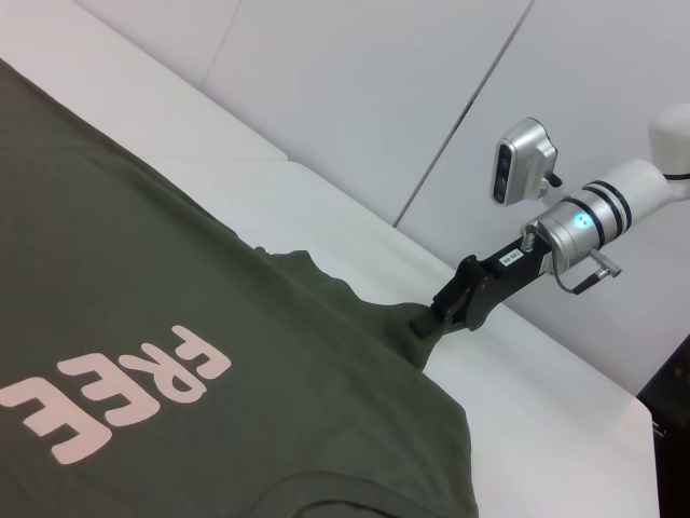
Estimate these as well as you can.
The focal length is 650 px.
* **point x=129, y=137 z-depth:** 69 cm
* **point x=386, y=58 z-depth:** 89 cm
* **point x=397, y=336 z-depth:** 58 cm
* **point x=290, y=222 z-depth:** 72 cm
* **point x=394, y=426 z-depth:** 45 cm
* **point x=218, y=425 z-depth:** 37 cm
